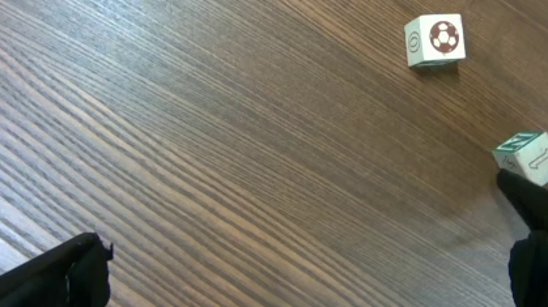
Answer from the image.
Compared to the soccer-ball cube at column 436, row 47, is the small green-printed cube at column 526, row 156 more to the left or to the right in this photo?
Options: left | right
right

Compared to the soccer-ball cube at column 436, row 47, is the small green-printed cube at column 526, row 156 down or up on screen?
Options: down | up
down

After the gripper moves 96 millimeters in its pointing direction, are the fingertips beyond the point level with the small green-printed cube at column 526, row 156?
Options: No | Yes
No

